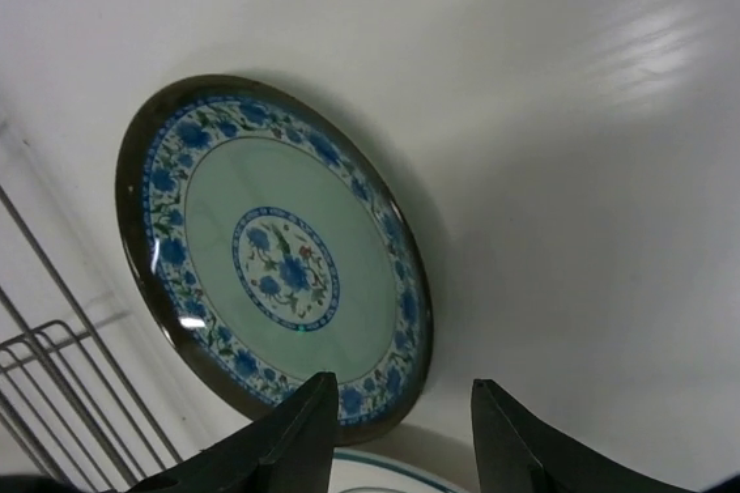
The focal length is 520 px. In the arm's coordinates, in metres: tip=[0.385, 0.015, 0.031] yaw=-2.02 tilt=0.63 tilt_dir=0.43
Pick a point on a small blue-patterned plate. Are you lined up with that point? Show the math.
Small blue-patterned plate: pixel (273, 258)
Going straight down, the gripper lands at: (456, 333)
Offset right in the picture ≈ -0.078 m
Offset up in the picture ≈ 0.015 m
Picture right, in the arm's axes = (cos(yaw), sin(yaw)) = (cos(-2.02), sin(-2.02)) = (-0.434, -0.901)
Picture up, in the arm's axes = (-sin(yaw), cos(yaw)) = (0.901, -0.434)
Move = offset right * picture right + offset up * picture up = -0.078 * (-0.434, -0.901) + 0.015 * (0.901, -0.434) = (0.047, 0.064) m
Goal = tip + move = (0.385, 0.015) + (0.047, 0.064) = (0.432, 0.079) m
Length of the move = sqrt(0.047^2 + 0.064^2) = 0.079 m
Lined up (within 0.02 m)? 0.079 >= 0.02, so no
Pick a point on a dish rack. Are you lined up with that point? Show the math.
Dish rack: pixel (67, 419)
Going straight down, the gripper lands at: (456, 333)
Offset right in the picture ≈ -0.314 m
Offset up in the picture ≈ -0.156 m
Picture right, in the arm's axes = (cos(yaw), sin(yaw)) = (cos(-2.02), sin(-2.02)) = (-0.434, -0.901)
Picture up, in the arm's axes = (-sin(yaw), cos(yaw)) = (0.901, -0.434)
Move = offset right * picture right + offset up * picture up = -0.314 * (-0.434, -0.901) + (-0.156) * (0.901, -0.434) = (-0.004, 0.351) m
Goal = tip + move = (0.385, 0.015) + (-0.004, 0.351) = (0.381, 0.366) m
Length of the move = sqrt((-0.004)^2 + 0.351^2) = 0.351 m
Lined up (within 0.02 m)? 0.351 >= 0.02, so no
